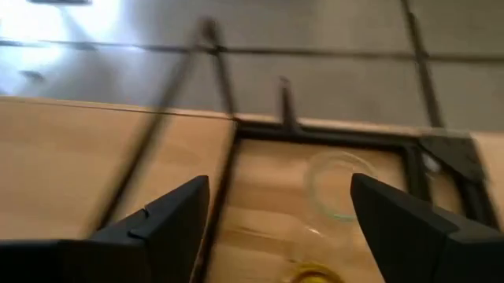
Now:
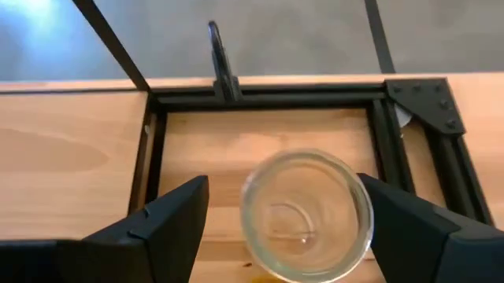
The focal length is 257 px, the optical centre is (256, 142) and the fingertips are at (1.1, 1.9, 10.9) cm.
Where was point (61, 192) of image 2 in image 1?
[170, 179]
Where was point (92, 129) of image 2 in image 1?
[196, 141]
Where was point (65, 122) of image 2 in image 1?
[179, 135]
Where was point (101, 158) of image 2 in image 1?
[199, 161]
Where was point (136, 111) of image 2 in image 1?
[227, 133]
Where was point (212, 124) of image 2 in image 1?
[276, 151]
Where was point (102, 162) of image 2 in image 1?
[199, 163]
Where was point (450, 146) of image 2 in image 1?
[473, 191]
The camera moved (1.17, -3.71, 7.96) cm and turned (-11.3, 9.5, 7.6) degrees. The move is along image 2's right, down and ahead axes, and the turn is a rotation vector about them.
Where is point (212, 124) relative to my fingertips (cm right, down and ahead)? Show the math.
Match in image 1: (276, 151)
Lens distortion: small
Without the rotation = (276, 151) rotated by (11.3, -9.5, -7.6) degrees = (231, 100)
Shift in y = 100 − 124 = -24 px
Pixels from centre = 100 − 142 = -42 px
Depth = (focal length × move down − pixels from centre × move ahead) ÷ shift = (257 × (-3.71) − (-42) × 7.96) ÷ (-24) = (-953.47 − (-334.32)) ÷ (-24) = -619.15 ÷ (-24) = 25.8 cm
Right of the camera = (x − centre x) × depth ÷ focal length = (212 − 256) × 25.8 ÷ 257 = -4.4 cm
Down from the camera = (y − centre y) × depth ÷ focal length = (124 − 142) × 25.8 ÷ 257 = -1.8 cm
From the fingertips = (right, down, depth) − fingertips = (-4.4, -1.8, 25.8) − (1.1, 1.9, 10.9) = (-5.5, -3.7, 14.9) cm
Between the fingers? no
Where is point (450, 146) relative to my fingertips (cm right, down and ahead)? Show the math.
Match in image 1: (473, 191)
Lens distortion: small
Without the rotation = (473, 191) rotated by (11.3, -9.5, -7.6) degrees = (408, 114)
Shift in x = 408 − 450 = -42 px
Pixels from centre = 408 − 256 = 152 px
Depth = (focal length × move right − pixels from centre × move ahead) ÷ shift = (257 × 1.17 − 152 × 7.96) ÷ (-42) = (300.69 − 1209.92) ÷ (-42) = -909.23 ÷ (-42) = 21.6 cm
Right of the camera ≈ 16.5 cm
Down from the camera ≈ 0.4 cm
From the fingertips = (right, down, depth) − fingertips = (16.5, 0.4, 21.6) − (1.1, 1.9, 10.9) = (15.4, -1.5, 10.7) cm
Between the fingers? no
